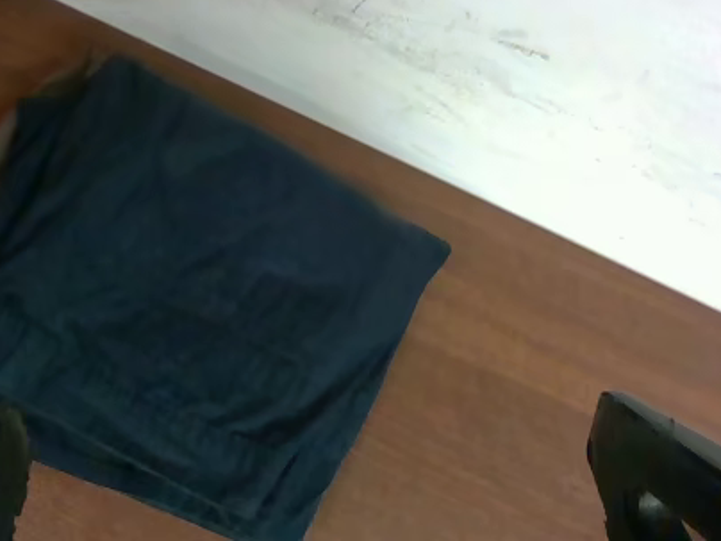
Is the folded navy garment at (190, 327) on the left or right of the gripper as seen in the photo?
Left
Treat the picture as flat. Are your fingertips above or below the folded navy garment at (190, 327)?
Below
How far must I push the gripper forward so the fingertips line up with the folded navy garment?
Around 24.0 cm
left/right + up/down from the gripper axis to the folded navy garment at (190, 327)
Left by 8.1 cm; down by 15.7 cm
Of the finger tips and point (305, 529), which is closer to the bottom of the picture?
Point (305, 529)
